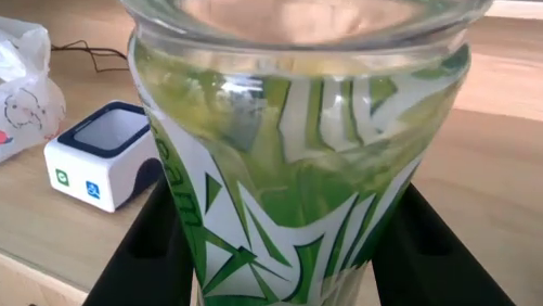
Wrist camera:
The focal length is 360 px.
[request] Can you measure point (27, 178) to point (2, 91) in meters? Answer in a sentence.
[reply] The 3D distance between point (27, 178) and point (2, 91) comes to 0.140 meters.
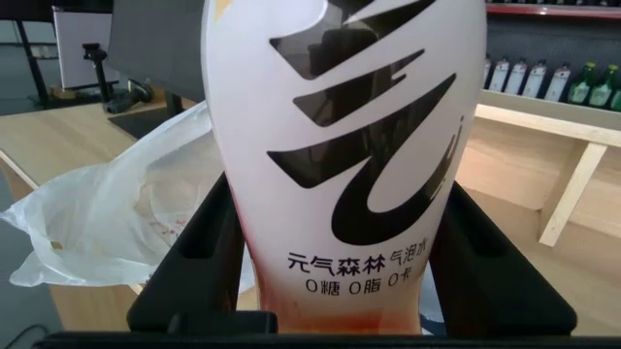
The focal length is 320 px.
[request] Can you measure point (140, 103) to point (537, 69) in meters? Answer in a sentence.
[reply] The 3D distance between point (140, 103) and point (537, 69) comes to 1.882 meters.
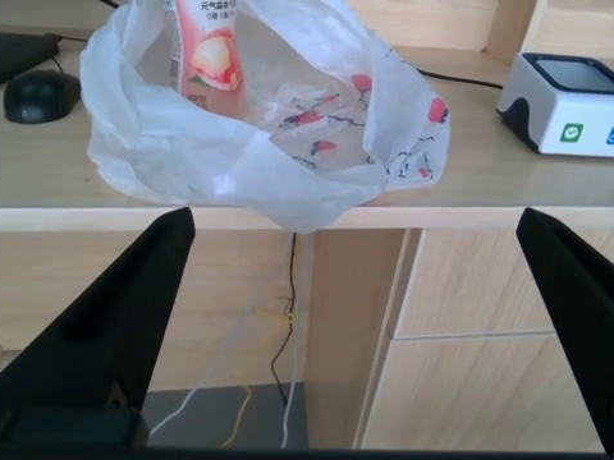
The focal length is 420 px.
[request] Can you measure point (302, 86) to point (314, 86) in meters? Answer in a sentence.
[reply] The 3D distance between point (302, 86) and point (314, 86) comes to 0.013 meters.
